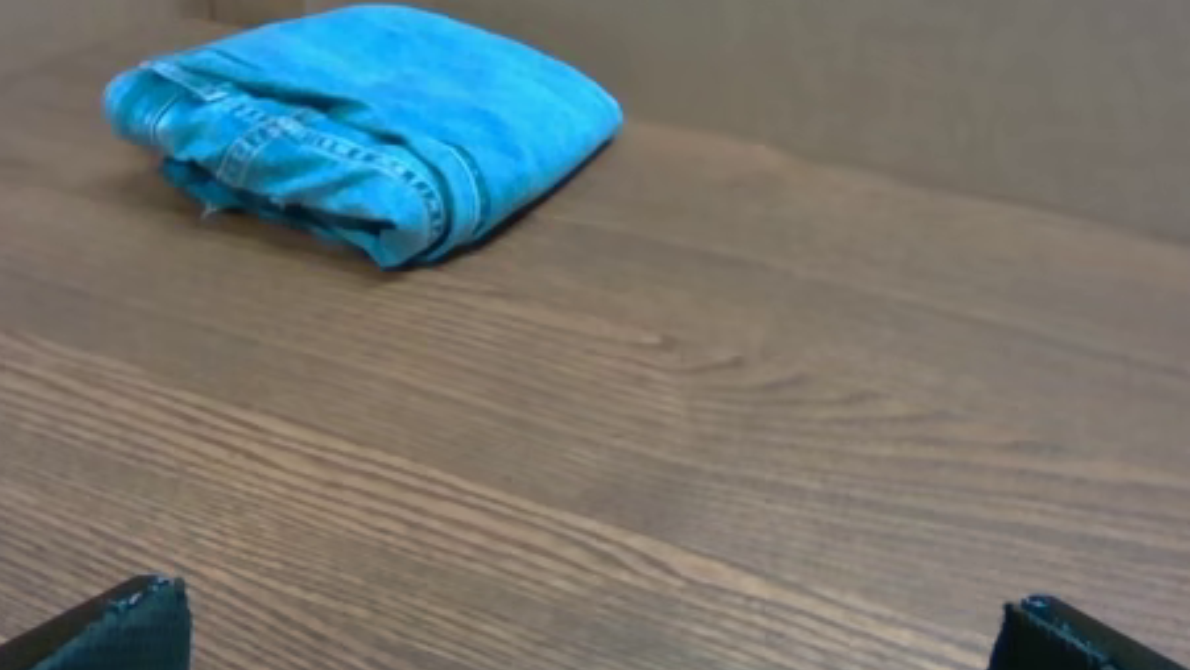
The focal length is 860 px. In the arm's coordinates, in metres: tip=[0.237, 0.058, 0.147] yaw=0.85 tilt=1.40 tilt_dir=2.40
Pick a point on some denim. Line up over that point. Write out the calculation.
Denim: at (365, 122)
Going straight down, the gripper lands: below the picture
Gap right in the picture ≈ -0.107 m
Gap up in the picture ≈ 0.348 m
Picture right, in the arm's axes = (cos(yaw), sin(yaw)) = (cos(0.85), sin(0.85)) = (0.660, 0.751)
Picture up, in the arm's axes = (-sin(yaw), cos(yaw)) = (-0.751, 0.660)
Move = gap right × picture right + gap up × picture up = -0.107 × (0.660, 0.751) + 0.348 × (-0.751, 0.660) = (-0.332, 0.149) m
New position = tip + move = (0.237, 0.058) + (-0.332, 0.149) = (-0.095, 0.207) m
Distance to move = √((-0.332)² + 0.149²) = 0.364 m
Lined up to begin with (within 0.02 m)? 0.364 ≥ 0.02, so no
